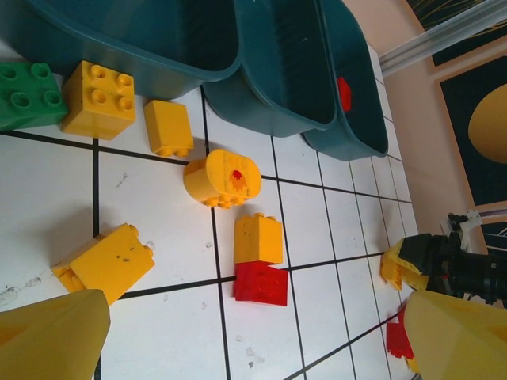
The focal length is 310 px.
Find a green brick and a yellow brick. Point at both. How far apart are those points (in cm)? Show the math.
Green brick: at (28, 95), depth ≈ 16.9 cm
Yellow brick: at (259, 238), depth ≈ 26.7 cm
Gap in the image plane ≈ 15.8 cm
Depth gap = 26.7 − 16.9 = 9.8 cm
Straight-line distance = √(gap in the image plane² + depth gap²) = √(15.8² + 9.8²) = 18.6 cm
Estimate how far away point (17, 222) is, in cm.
17.2
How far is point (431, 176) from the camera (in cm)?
74.5
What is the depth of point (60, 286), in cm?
18.0
